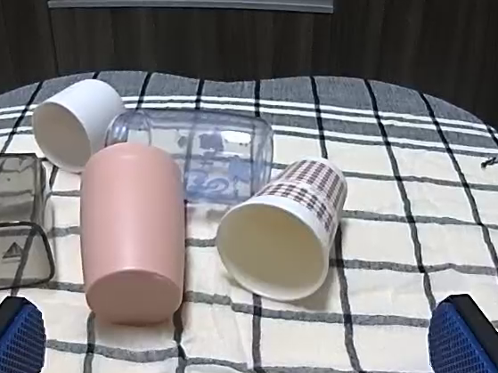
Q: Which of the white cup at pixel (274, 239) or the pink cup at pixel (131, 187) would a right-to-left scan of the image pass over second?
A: the pink cup
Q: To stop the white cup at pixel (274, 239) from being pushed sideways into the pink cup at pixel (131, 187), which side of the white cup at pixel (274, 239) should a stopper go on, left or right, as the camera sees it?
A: left
